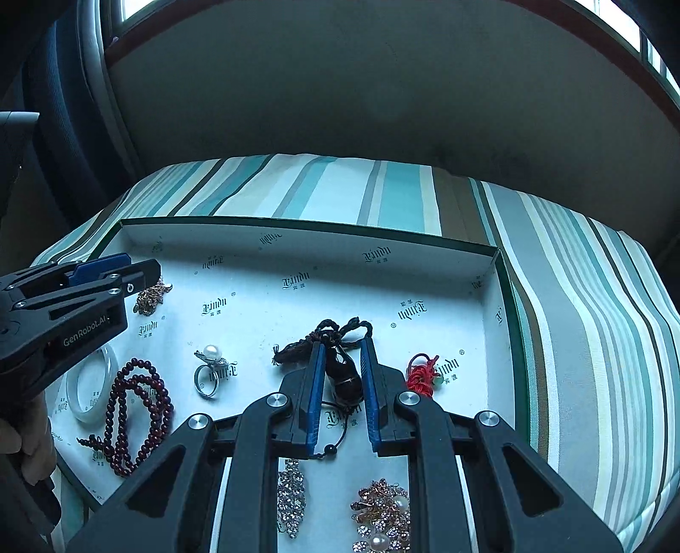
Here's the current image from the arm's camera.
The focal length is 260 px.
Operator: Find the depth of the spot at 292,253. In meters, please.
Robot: Maybe 0.18 meters.
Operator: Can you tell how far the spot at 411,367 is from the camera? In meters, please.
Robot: About 0.13 meters from the camera.
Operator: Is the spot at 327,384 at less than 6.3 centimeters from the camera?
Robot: no
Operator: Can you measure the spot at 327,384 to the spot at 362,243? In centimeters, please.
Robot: Around 9 centimeters, point to point.
